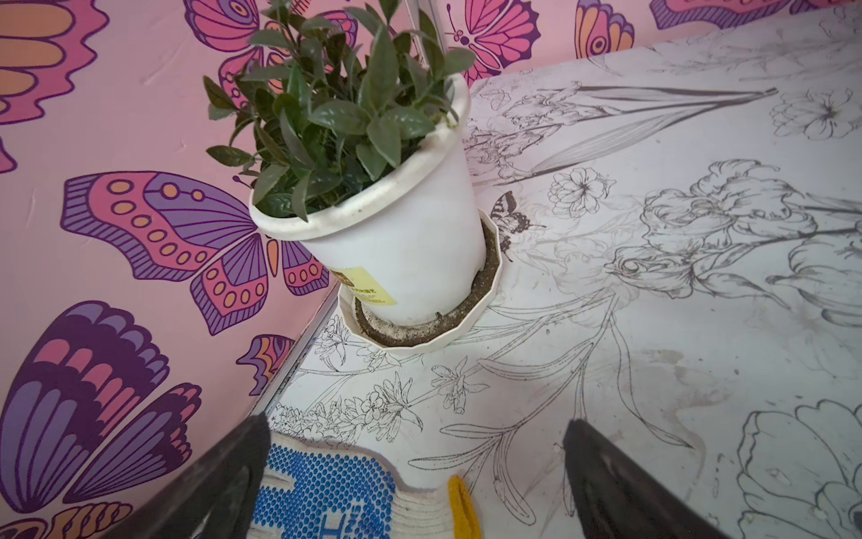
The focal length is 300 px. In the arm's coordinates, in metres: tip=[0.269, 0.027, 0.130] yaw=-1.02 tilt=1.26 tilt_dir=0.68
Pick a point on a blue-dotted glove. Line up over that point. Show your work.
Blue-dotted glove: at (326, 484)
Spot straight below the gripper: (490, 499)
Gap right in the picture ≈ -0.114 m
Gap up in the picture ≈ 0.014 m
Picture right, in the arm's axes = (cos(yaw), sin(yaw)) = (cos(-1.02), sin(-1.02)) = (0.523, -0.852)
Picture up, in the arm's axes = (-sin(yaw), cos(yaw)) = (0.852, 0.523)
Move = gap right × picture right + gap up × picture up = -0.114 × (0.523, -0.852) + 0.014 × (0.852, 0.523) = (-0.048, 0.104) m
Target = tip + move = (0.269, 0.027) + (-0.048, 0.104) = (0.221, 0.131) m
Distance to move = √((-0.048)² + 0.104²) = 0.115 m
Already lined up (within 0.02 m)? 0.115 ≥ 0.02, so no
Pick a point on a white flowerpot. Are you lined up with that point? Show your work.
White flowerpot: at (400, 262)
Spot straight below the gripper: (490, 499)
Gap right in the picture ≈ -0.024 m
Gap up in the picture ≈ 0.111 m
Picture right, in the arm's axes = (cos(yaw), sin(yaw)) = (cos(-1.02), sin(-1.02)) = (0.523, -0.852)
Picture up, in the arm's axes = (-sin(yaw), cos(yaw)) = (0.852, 0.523)
Move = gap right × picture right + gap up × picture up = -0.024 × (0.523, -0.852) + 0.111 × (0.852, 0.523) = (0.082, 0.079) m
Target = tip + move = (0.269, 0.027) + (0.082, 0.079) = (0.351, 0.106) m
Distance to move = √(0.082² + 0.079²) = 0.114 m
Lined up (within 0.02 m)? 0.114 ≥ 0.02, so no
